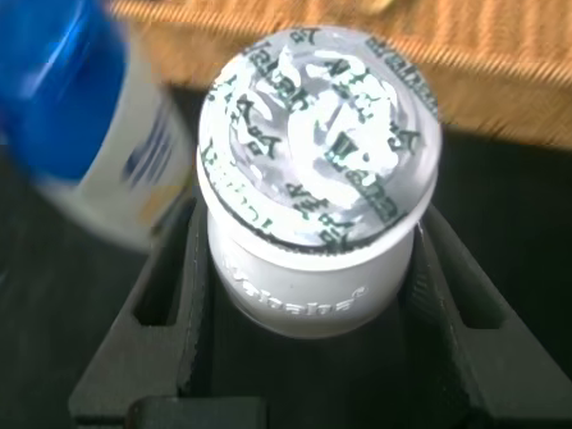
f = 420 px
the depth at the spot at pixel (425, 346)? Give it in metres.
0.088m
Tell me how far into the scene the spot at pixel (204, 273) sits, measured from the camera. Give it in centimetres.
8.9cm
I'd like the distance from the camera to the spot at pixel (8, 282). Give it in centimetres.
24.5cm
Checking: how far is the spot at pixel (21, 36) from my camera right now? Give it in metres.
0.099m
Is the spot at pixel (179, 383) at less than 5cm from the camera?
no
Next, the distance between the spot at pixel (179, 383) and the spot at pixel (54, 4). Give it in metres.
0.096m
